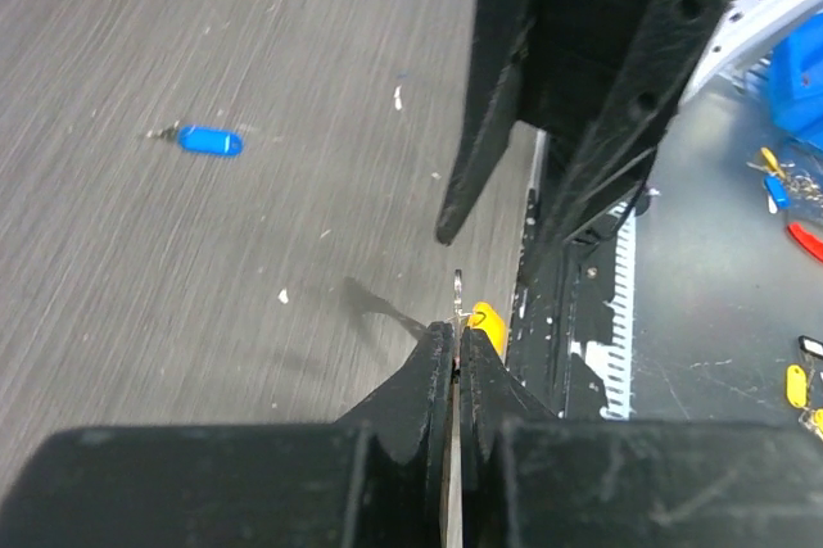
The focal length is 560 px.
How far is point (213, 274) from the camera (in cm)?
41.5
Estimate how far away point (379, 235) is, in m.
0.480
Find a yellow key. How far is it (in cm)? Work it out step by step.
Pixel: (796, 388)
Endpoints: (797, 365), (797, 407)
Apparent span = 407 - 365 = 42 px
Real span ≈ 4.7 cm
Depth = focal length × real span / apparent span = 560 × 4.7 / 42 = 62.7 cm
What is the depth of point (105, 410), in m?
0.357
